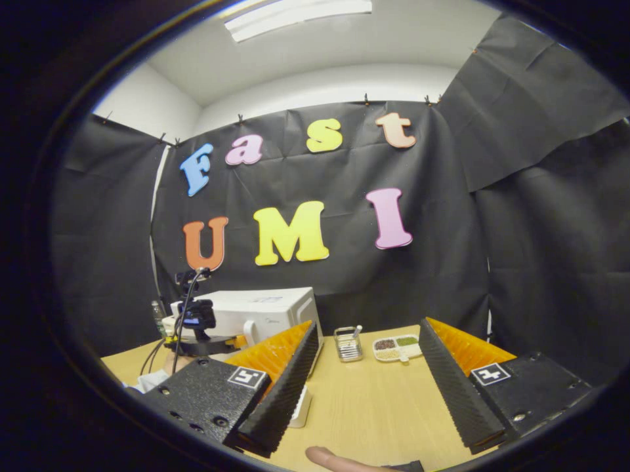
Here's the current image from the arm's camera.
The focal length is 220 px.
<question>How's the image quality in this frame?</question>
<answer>Bright, fisheye distortion, dark corners, slightly soft</answer>
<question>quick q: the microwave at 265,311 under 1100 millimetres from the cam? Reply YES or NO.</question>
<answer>YES</answer>
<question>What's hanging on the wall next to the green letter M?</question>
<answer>The M is yellow, not green; a U and an I are beside it</answer>
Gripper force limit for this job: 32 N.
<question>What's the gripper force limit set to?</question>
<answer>32 N</answer>
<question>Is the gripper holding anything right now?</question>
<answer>No, the jaws are open and there's nothing between them.</answer>
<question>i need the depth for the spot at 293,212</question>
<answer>roughly 1015 millimetres</answer>
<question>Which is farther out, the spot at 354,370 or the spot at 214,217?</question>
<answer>the spot at 214,217</answer>
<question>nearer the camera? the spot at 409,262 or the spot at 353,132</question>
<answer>the spot at 409,262</answer>
